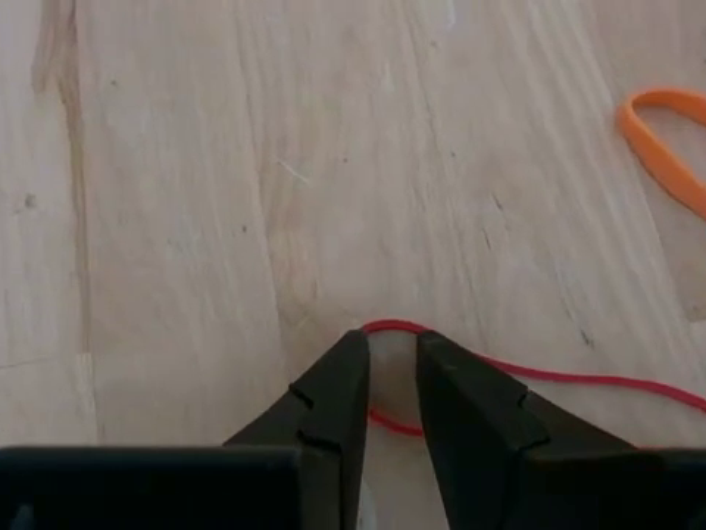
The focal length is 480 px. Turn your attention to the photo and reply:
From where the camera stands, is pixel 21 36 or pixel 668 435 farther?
pixel 21 36

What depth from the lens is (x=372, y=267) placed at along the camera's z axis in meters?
0.115

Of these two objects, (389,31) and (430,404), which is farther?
(389,31)

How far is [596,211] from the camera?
0.379ft

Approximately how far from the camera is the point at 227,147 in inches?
4.86

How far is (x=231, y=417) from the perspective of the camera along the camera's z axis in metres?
0.110

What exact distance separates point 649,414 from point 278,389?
8.3cm

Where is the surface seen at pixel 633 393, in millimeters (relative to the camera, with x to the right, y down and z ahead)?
(63, 29, 107)

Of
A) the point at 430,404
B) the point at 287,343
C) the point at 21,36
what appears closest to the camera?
the point at 430,404

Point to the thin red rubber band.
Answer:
[578, 379]

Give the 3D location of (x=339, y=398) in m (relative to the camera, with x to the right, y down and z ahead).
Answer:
(-0.002, 0.020, 0.071)

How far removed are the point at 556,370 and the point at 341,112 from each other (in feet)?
0.269

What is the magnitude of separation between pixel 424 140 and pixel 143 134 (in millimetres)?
74

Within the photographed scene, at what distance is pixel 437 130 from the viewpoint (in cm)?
12.2

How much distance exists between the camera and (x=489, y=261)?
0.114 meters

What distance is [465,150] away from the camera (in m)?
0.120

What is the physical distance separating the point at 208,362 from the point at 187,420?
0.014 metres

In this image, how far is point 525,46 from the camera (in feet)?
0.411
